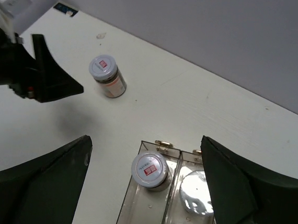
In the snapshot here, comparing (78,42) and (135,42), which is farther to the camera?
(78,42)

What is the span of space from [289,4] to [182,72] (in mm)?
273

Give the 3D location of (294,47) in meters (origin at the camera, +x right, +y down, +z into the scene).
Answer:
(0.239, -0.107, 0.328)

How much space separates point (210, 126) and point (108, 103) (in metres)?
0.259

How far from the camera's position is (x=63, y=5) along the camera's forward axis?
74.5cm

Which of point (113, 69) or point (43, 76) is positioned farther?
point (113, 69)

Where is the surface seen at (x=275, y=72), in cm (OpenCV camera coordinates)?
(24.6, -7.7, 39.1)

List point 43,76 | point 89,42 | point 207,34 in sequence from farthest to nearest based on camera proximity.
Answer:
point 89,42
point 207,34
point 43,76

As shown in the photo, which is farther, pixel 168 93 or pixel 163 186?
pixel 168 93

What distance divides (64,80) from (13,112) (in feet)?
1.059

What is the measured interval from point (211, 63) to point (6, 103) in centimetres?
57.4

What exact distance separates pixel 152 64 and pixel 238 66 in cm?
22.1

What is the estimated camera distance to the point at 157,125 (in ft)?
1.572

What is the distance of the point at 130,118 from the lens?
1.638ft

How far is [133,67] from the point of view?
56.7cm

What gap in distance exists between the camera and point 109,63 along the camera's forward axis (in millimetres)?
460

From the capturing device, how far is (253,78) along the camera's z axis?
0.438 meters

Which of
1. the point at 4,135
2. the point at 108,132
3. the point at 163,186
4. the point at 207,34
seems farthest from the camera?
the point at 4,135

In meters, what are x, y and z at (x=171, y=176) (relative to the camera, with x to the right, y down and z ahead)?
(0.047, 0.132, 0.414)

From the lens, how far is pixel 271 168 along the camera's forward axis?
39.6 centimetres

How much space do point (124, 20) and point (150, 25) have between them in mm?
103

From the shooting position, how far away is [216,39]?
426 millimetres

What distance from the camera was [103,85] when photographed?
47.9cm
